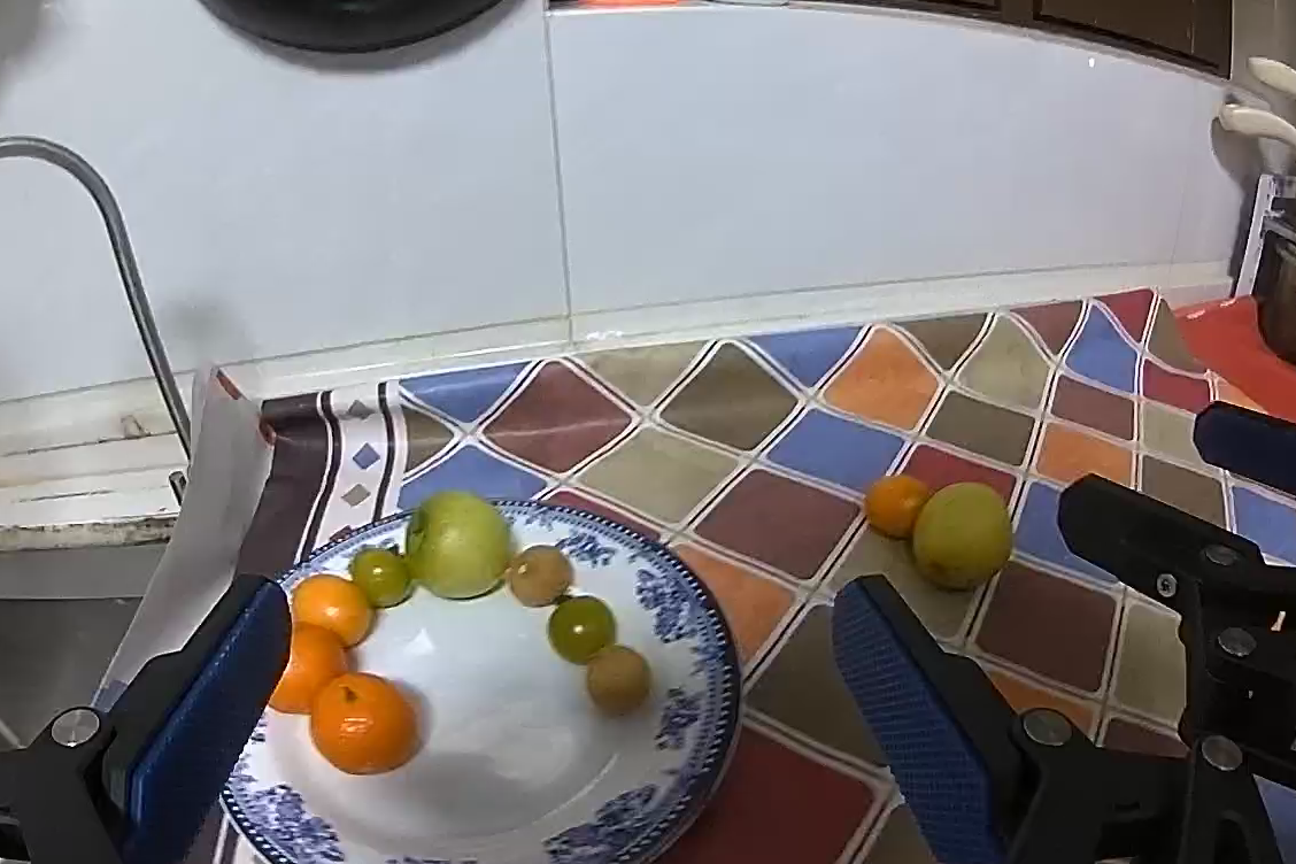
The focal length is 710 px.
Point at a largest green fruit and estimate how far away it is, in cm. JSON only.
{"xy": [456, 546], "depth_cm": 29.5}
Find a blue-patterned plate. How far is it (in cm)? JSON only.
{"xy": [526, 804], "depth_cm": 22.0}
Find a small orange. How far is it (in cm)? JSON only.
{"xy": [329, 602], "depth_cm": 28.3}
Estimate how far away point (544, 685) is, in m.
0.27
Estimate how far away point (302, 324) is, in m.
0.42
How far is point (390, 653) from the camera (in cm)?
28.8
